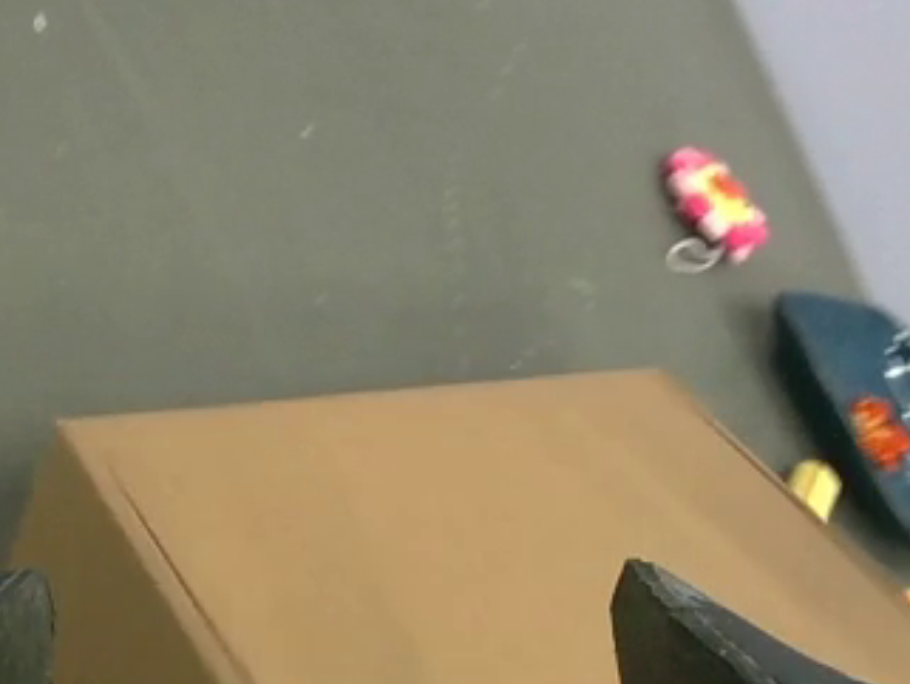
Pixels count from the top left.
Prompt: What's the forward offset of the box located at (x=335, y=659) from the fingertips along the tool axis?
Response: 37 mm.

